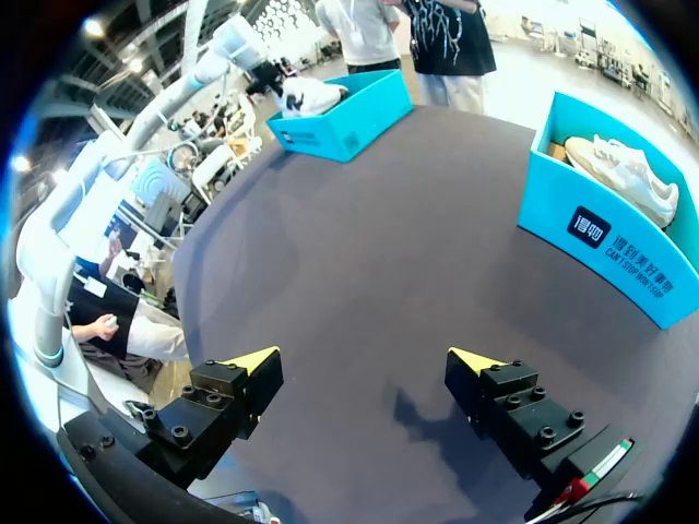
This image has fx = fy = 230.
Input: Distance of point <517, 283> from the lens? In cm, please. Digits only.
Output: 26.4
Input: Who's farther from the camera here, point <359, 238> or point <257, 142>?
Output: point <257, 142>
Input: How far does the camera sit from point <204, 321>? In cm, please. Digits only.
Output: 46.2
